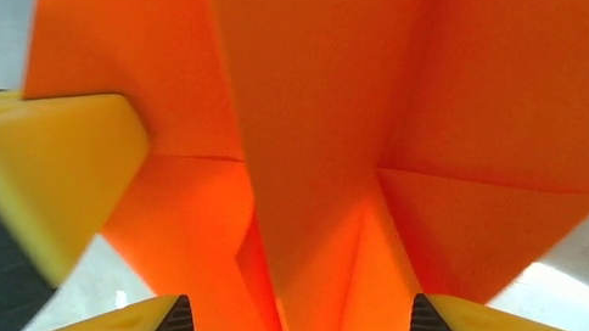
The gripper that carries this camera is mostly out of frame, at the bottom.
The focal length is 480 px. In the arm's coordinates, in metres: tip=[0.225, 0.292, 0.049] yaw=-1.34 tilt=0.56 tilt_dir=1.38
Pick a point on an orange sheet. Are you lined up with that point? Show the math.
Orange sheet: pixel (352, 39)
Where the gripper would land: (361, 255)
Error right in the image ≈ -0.001 m
Error up in the image ≈ 0.053 m
Image right, in the arm's axes = (cos(yaw), sin(yaw)) = (cos(-1.34), sin(-1.34)) = (0.229, -0.973)
Image up, in the arm's axes = (-sin(yaw), cos(yaw)) = (0.973, 0.229)
Move = error right × image right + error up × image up = -0.001 × (0.229, -0.973) + 0.053 × (0.973, 0.229) = (0.051, 0.013) m
Target = tip + move = (0.225, 0.292) + (0.051, 0.013) = (0.276, 0.305) m
Length of the move = √(0.051² + 0.013²) = 0.053 m
Lined up (within 0.02 m)? 0.053 ≥ 0.02, so no
